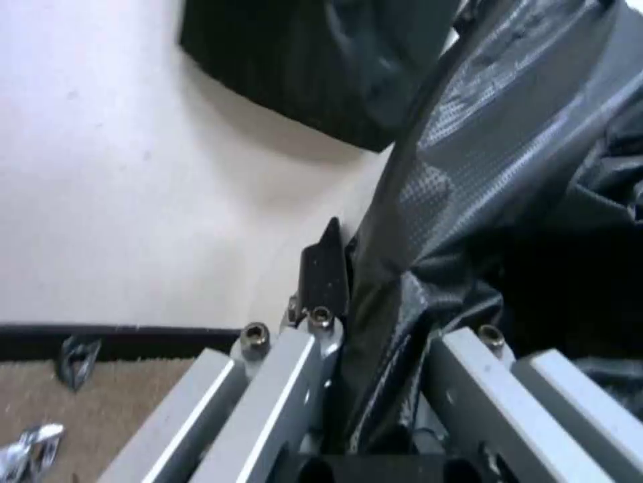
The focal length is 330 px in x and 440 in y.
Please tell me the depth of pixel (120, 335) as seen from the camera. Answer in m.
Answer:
~0.526 m
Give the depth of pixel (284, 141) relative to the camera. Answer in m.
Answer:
~0.452 m
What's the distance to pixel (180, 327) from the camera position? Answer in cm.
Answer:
~56.7 cm
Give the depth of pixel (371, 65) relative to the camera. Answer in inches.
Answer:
~14.9 in
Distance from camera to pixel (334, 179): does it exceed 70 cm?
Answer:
no
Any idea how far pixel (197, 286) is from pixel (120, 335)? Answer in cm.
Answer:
~13.8 cm
